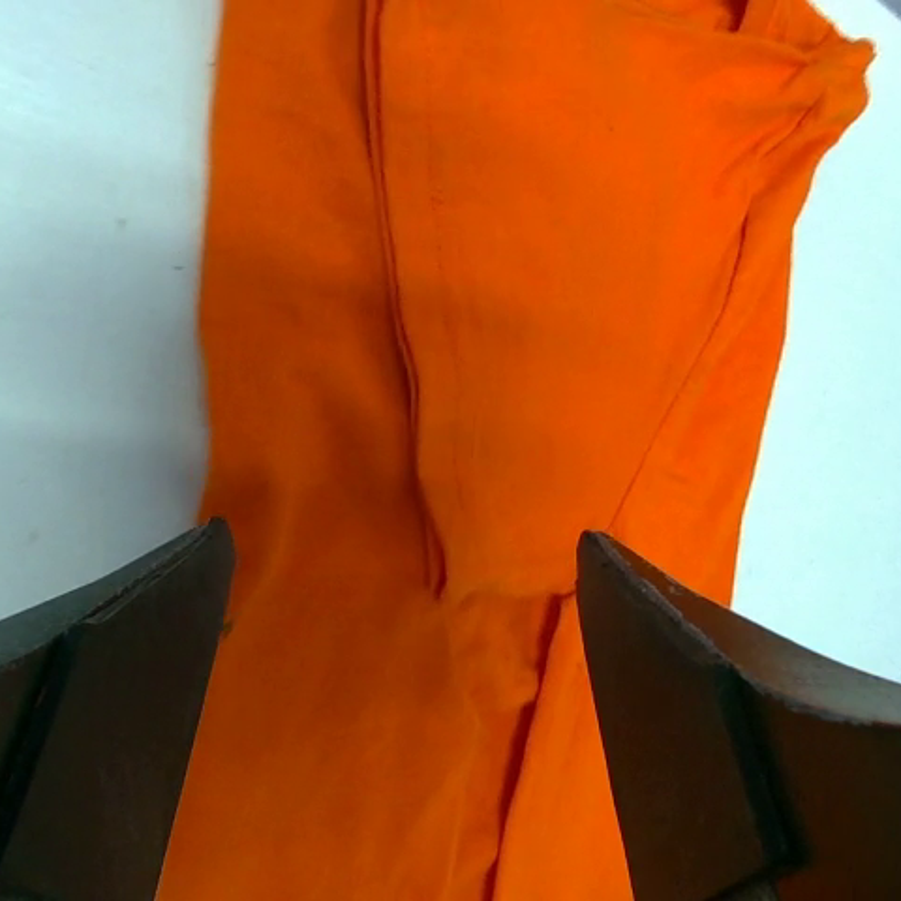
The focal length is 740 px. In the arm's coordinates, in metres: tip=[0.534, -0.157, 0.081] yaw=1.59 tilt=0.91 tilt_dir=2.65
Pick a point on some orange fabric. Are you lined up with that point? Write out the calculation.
Orange fabric: pixel (494, 291)
Where the gripper would land if it went straight down: (288, 495)
Error right in the picture ~ 0.063 m
Error up in the picture ~ 0.058 m
Picture right, in the arm's axes = (cos(yaw), sin(yaw)) = (cos(1.59), sin(1.59)) = (-0.019, 1.000)
Picture up, in the arm's axes = (-sin(yaw), cos(yaw)) = (-1.000, -0.019)
Move = error right * picture right + error up * picture up = 0.063 * (-0.019, 1.000) + 0.058 * (-1.000, -0.019) = (-0.059, 0.062) m
Goal = tip + move = (0.534, -0.157) + (-0.059, 0.062) = (0.475, -0.095) m
Distance to move = sqrt((-0.059)**2 + 0.062**2) = 0.086 m
Lined up (within 0.02 m)? 0.086 >= 0.02, so no
